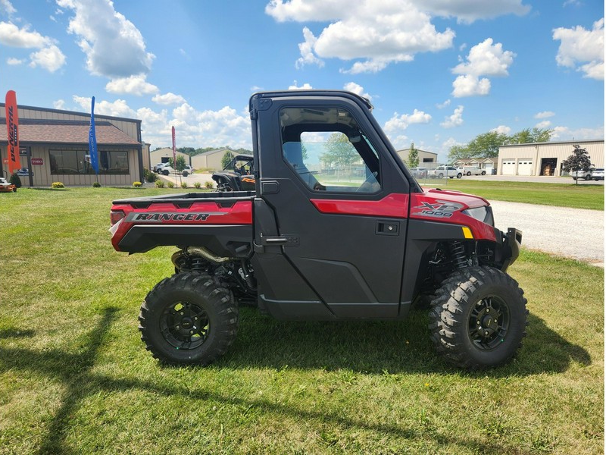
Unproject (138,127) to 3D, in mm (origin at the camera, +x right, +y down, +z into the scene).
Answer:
(-14584, -8821, 34005)

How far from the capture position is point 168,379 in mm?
3047

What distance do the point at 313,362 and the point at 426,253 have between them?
53.3 inches

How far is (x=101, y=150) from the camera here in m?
27.7

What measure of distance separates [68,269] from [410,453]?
6.02 m

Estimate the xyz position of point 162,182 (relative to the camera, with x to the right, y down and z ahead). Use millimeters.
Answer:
(-10492, -3368, 28693)

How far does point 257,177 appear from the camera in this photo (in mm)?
3069

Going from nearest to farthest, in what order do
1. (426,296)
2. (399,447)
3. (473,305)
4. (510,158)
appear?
(399,447) < (473,305) < (426,296) < (510,158)

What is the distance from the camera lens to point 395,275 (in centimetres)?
311

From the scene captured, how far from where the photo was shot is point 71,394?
2.86 m

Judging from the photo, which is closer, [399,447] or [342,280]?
[399,447]

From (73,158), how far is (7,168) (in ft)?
13.1

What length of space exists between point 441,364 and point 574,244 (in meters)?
7.04

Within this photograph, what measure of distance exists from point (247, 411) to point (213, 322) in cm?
79

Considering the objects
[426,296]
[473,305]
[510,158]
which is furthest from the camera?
[510,158]

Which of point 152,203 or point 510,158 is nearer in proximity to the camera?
point 152,203

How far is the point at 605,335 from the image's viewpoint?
12.2 ft

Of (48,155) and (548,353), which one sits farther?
(48,155)

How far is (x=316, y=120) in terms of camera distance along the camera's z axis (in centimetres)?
324

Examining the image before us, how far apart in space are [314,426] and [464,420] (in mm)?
1015

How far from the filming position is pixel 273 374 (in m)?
3.14

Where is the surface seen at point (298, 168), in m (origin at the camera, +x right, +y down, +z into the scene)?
(-0.04, -0.48, 3.12)

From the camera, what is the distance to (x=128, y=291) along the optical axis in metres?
5.21
